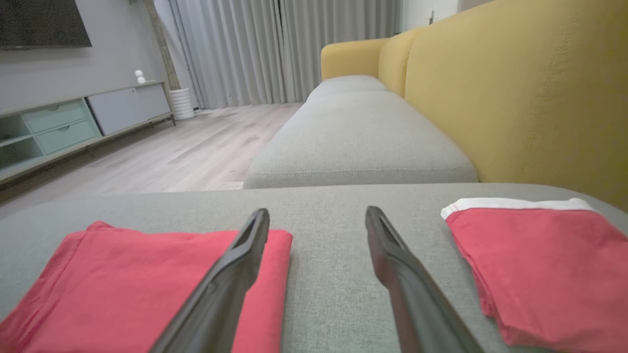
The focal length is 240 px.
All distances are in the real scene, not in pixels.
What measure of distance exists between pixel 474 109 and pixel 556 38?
223mm

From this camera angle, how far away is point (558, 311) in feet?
0.48

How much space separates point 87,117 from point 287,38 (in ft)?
8.06

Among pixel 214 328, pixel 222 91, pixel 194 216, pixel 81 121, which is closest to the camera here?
pixel 214 328

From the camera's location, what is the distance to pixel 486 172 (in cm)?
53.2

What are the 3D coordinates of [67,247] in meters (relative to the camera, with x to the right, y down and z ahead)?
(-0.225, 0.047, 0.211)

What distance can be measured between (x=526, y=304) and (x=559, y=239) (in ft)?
0.28

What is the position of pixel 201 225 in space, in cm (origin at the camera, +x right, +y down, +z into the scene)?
(-14.7, 3.8, 31.4)

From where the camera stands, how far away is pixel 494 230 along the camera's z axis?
0.22 metres

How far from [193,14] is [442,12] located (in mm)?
3177

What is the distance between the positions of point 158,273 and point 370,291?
0.17 meters

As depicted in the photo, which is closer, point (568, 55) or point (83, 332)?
point (83, 332)

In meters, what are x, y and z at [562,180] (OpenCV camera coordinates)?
(0.466, -0.029, 0.436)

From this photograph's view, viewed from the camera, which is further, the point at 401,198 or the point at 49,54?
the point at 49,54

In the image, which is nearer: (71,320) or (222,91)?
(71,320)

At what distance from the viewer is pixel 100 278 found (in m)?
0.19

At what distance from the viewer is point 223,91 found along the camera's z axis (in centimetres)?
361.2

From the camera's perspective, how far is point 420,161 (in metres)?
0.53

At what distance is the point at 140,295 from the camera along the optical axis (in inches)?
7.07

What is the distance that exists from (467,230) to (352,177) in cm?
32.3

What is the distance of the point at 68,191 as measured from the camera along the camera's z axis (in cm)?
143.3

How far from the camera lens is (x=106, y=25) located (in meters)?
2.25

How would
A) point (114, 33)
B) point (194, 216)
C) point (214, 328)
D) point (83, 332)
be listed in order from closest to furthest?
point (214, 328) < point (83, 332) < point (194, 216) < point (114, 33)
